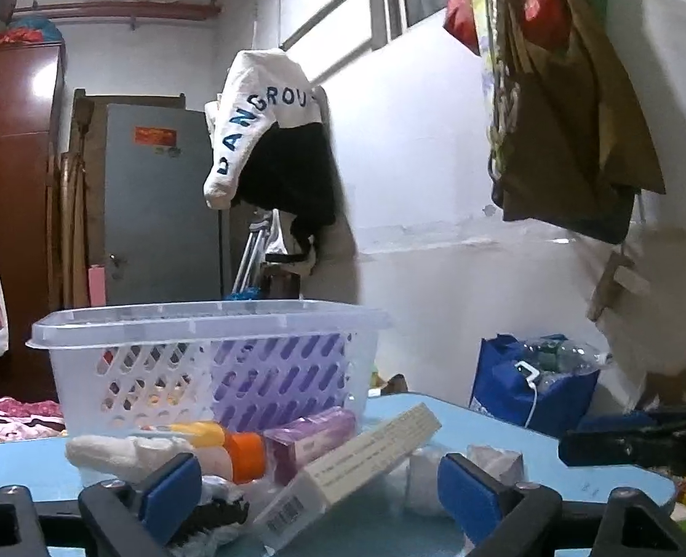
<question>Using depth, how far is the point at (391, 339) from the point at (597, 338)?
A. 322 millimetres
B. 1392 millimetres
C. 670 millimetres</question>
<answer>C.</answer>
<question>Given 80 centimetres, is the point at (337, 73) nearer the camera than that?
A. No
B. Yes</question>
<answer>A.</answer>
